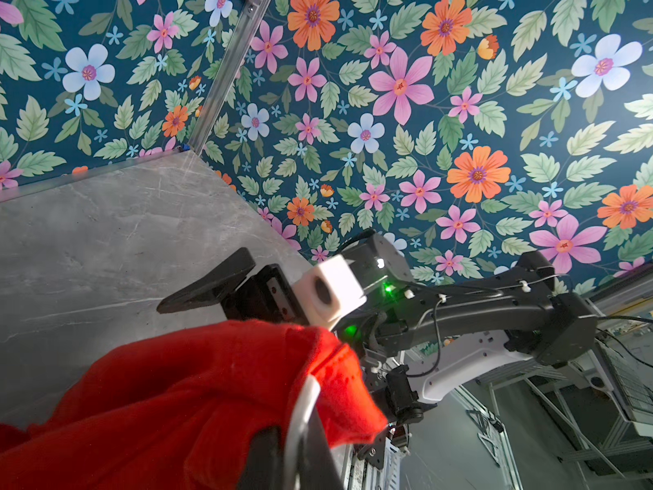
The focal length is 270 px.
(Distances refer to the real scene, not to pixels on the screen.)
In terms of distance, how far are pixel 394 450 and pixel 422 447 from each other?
0.125 meters

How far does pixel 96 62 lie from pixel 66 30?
0.063 metres

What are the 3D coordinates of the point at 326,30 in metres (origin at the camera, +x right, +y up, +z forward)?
(-0.005, 0.452, 0.622)

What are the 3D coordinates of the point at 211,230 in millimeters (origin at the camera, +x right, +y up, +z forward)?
(-279, 32, 623)

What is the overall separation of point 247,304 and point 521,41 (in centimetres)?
67.5

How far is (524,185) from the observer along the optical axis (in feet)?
2.188

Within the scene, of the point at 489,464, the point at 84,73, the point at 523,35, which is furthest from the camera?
the point at 489,464

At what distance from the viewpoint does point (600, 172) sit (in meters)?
0.626

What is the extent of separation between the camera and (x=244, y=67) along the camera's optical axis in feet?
2.275

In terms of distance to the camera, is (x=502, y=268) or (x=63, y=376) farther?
(x=502, y=268)

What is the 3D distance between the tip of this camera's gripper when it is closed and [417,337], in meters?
0.278

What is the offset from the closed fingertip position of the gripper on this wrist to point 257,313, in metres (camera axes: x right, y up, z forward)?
(-0.053, -0.008, 0.155)

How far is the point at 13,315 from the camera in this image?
0.301 metres

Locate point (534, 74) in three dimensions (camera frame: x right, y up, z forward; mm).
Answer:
(392, 306, 582)

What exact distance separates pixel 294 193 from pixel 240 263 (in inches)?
24.13

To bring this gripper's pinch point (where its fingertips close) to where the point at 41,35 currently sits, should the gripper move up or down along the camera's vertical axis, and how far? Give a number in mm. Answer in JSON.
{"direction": "up", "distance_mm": 312}

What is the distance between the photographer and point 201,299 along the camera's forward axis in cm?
20.5

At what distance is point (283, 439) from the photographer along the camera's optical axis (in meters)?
0.070

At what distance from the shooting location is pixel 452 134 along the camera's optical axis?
25.84 inches

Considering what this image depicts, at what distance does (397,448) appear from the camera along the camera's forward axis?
58.9 centimetres

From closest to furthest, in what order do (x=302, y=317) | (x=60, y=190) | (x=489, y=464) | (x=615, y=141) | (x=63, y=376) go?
(x=302, y=317) → (x=63, y=376) → (x=60, y=190) → (x=615, y=141) → (x=489, y=464)

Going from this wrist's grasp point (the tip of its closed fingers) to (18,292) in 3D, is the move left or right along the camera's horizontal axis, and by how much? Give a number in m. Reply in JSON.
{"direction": "left", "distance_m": 0.404}

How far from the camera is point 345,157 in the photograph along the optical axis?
734mm

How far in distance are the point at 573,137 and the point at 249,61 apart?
0.731 metres

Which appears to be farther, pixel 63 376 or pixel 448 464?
pixel 448 464

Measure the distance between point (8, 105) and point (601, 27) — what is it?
3.108 feet

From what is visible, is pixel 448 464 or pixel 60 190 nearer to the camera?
pixel 60 190
